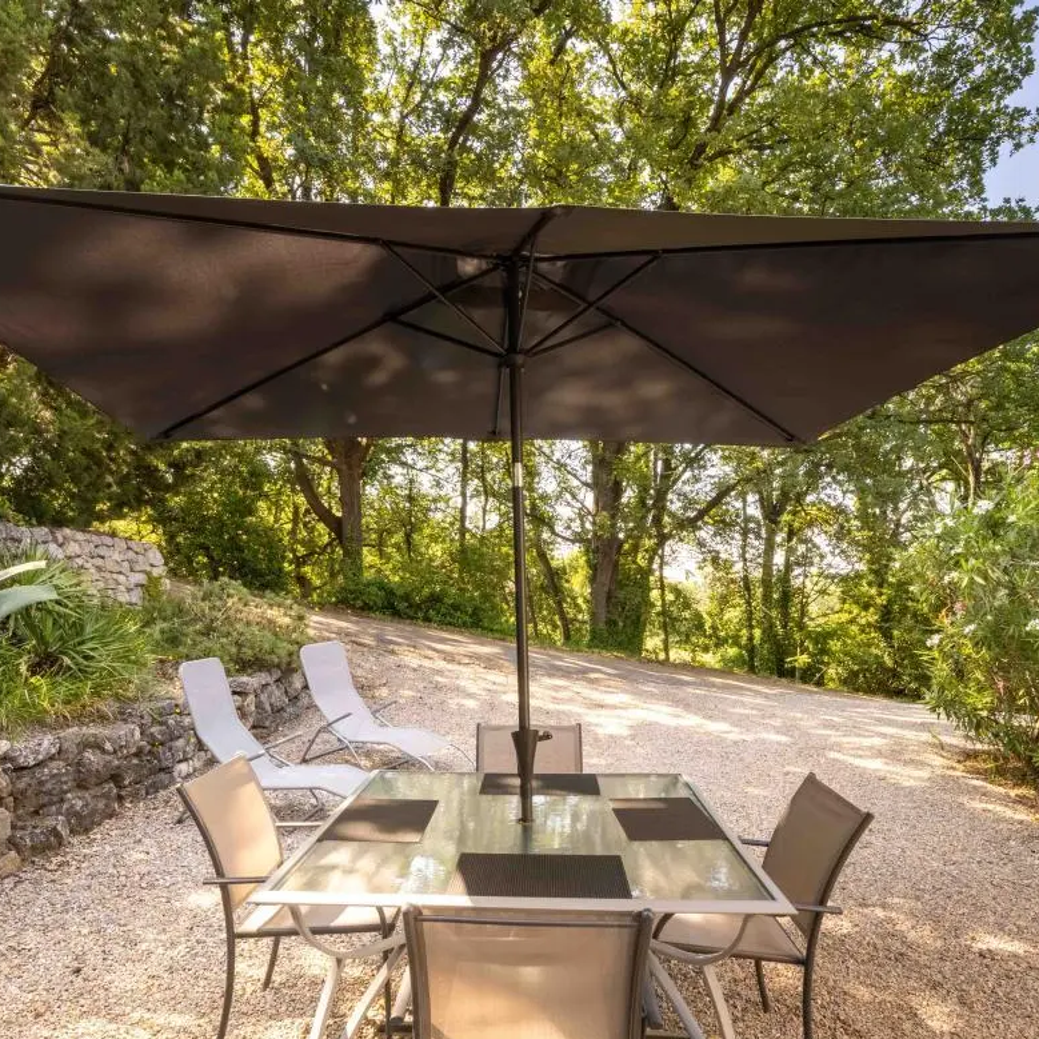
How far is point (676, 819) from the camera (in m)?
2.533
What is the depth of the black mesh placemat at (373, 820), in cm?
248.0
